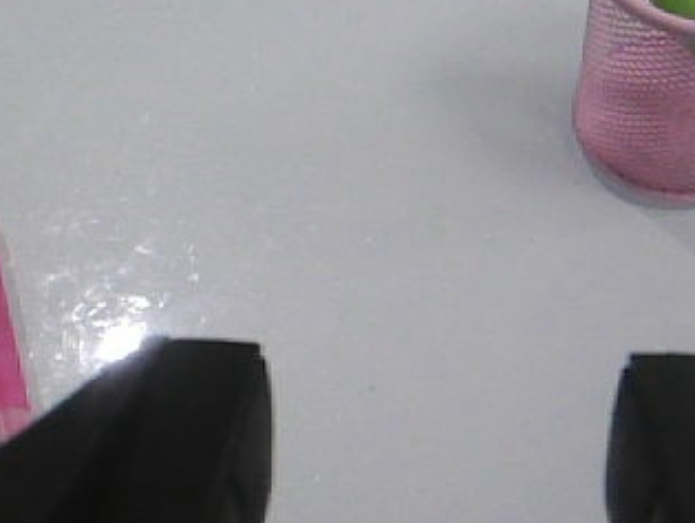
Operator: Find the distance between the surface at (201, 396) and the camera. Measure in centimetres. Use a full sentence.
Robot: The range from the camera to the surface at (201, 396) is 10.7 cm.
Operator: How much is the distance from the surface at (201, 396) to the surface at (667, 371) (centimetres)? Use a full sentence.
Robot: The 3D distance between the surface at (201, 396) and the surface at (667, 371) comes to 4.6 cm.
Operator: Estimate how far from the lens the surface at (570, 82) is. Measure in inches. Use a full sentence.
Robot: The camera is separated from the surface at (570, 82) by 17.1 in.
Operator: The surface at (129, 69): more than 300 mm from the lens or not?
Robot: Yes
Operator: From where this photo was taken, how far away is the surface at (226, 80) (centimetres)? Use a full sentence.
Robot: The surface at (226, 80) is at a depth of 45.4 cm.
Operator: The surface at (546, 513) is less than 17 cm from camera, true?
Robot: No
